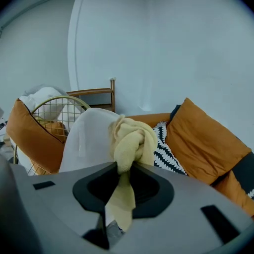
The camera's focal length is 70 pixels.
I'd like the distance from the camera to the surface at 131,102. Answer: about 1152mm
Calculate the distance from the cloth @ 129,141 to the surface at 101,123. Answer: about 102mm
Let me know the depth of the cloth @ 129,141. Answer: about 104mm
What distance is the surface at 135,88 from the camera at? Answer: about 1030mm
